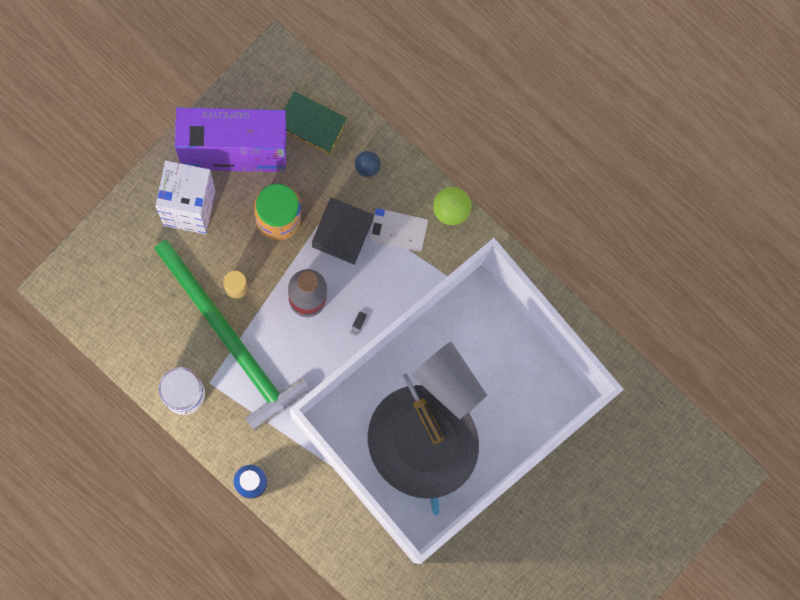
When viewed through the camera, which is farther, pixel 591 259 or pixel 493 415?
pixel 591 259

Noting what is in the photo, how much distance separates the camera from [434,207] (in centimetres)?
354.3

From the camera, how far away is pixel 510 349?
3.555 meters

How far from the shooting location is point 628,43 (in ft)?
15.076

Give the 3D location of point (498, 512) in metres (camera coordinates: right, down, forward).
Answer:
(0.156, 0.337, 3.528)

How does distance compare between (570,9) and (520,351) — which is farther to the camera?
(570,9)

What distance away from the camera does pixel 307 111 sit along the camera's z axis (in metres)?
3.560

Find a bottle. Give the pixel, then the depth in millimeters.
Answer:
(250, 481), 3413 millimeters

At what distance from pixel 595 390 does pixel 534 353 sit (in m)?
0.121

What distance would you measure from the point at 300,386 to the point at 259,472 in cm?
16.1

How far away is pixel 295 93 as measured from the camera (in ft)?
11.689

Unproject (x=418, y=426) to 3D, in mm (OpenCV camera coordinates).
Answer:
(29, 195, 3431)

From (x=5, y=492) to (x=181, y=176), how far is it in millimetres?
1300

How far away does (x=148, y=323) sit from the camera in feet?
11.608

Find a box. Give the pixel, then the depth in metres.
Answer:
(185, 197), 3.357 metres

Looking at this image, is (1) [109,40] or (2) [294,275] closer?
(2) [294,275]

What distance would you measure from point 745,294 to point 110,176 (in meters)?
1.315

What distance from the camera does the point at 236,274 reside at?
3.467 meters

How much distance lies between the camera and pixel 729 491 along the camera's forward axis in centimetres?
354.8
